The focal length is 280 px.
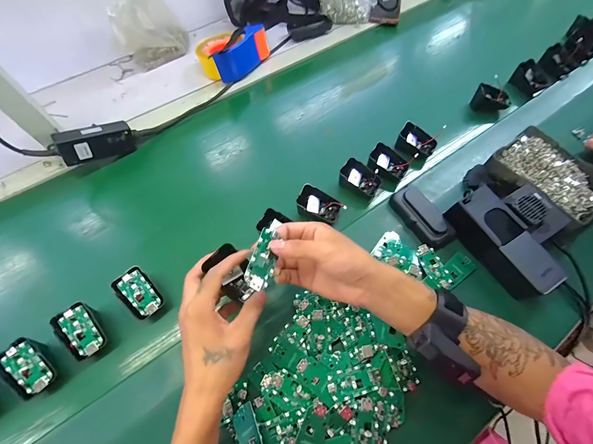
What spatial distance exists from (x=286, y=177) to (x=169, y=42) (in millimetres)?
417

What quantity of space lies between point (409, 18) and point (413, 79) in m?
0.264

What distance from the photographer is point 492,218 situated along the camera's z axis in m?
0.393

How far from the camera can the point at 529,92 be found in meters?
0.602

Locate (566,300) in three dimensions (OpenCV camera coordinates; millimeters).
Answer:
(387, 112, 399)

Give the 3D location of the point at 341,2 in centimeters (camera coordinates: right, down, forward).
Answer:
(11.2, -54.6, 70.4)

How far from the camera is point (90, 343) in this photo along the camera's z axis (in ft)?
1.212

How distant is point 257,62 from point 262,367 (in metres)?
0.625

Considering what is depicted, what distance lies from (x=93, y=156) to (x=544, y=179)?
0.768m

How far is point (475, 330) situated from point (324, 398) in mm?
183

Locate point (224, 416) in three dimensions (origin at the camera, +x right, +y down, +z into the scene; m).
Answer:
(-0.083, 0.226, 0.329)

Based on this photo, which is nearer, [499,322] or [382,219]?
[499,322]

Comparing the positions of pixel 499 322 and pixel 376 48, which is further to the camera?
pixel 376 48

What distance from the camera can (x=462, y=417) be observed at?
33.6 centimetres

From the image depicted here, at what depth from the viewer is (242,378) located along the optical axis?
13.97 inches

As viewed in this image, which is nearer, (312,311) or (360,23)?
(312,311)

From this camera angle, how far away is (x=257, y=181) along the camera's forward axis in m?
0.706

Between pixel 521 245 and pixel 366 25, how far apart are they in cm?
65.0

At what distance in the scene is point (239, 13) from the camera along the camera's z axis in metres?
0.728

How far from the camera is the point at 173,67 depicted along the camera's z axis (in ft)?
2.233

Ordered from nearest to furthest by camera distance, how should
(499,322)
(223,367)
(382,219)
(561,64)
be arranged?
1. (223,367)
2. (499,322)
3. (382,219)
4. (561,64)

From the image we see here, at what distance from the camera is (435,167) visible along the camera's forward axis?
1.609 ft

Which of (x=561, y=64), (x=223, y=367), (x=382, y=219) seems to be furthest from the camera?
(x=561, y=64)
